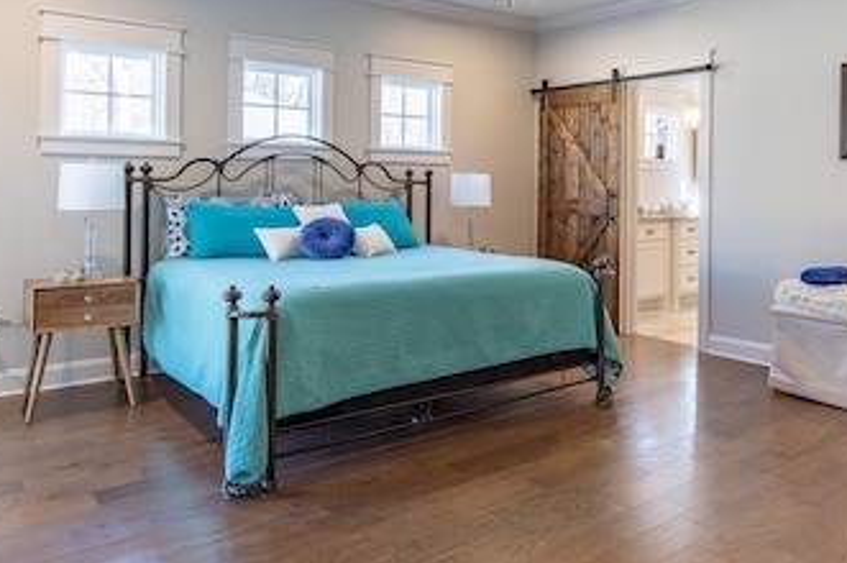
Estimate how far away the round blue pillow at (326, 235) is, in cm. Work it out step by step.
Edges: (298, 237), (354, 237)
Physical size: about 35.8 cm
Apparent size = 354 - 298 = 56 px
Focal length: about 750 px
Depth = focal length * physical size / apparent size = 750 * 35.8 / 56 = 479.5 cm
